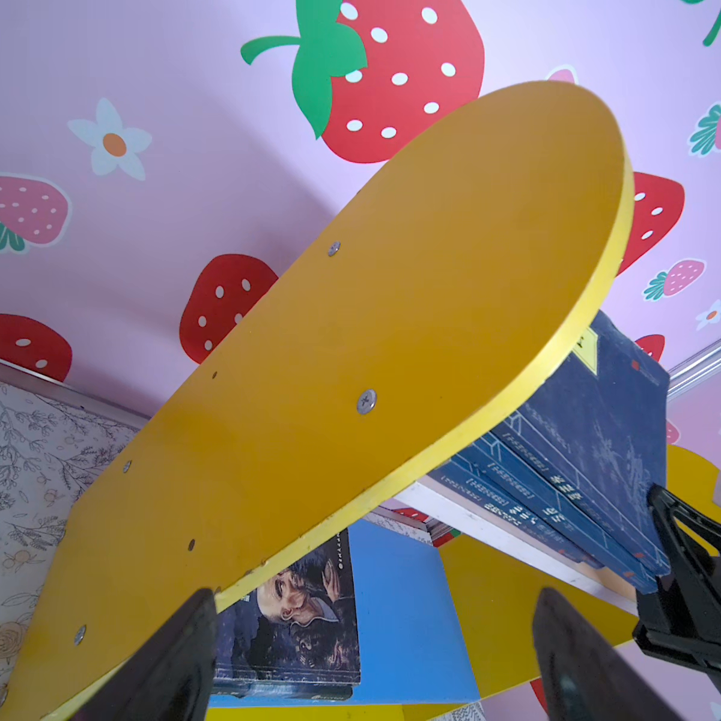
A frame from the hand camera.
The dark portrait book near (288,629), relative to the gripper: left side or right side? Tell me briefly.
Left, I think.
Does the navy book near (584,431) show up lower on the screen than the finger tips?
No.
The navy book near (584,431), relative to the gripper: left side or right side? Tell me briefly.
Right, I think.
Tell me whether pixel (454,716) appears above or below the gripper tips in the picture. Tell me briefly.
In the picture, pixel (454,716) is below the gripper tips.
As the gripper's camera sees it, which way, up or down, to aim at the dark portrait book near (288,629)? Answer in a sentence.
Head down to aim at the dark portrait book near (288,629).
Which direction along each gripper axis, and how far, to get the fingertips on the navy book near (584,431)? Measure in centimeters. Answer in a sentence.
The hand-frame displacement from the fingertips to the navy book near (584,431) is 11.3 centimeters right, 3.2 centimeters down and 11.8 centimeters forward.
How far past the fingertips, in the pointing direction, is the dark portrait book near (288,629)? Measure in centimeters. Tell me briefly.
The dark portrait book near (288,629): 15.4 centimeters.
